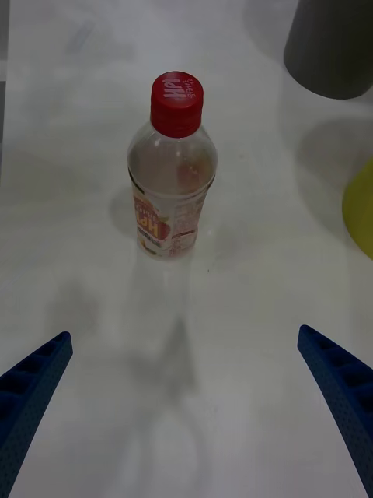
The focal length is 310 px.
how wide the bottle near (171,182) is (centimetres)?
Approximately 6.5 cm.
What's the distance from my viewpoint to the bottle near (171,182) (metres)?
Approximately 0.211 m.
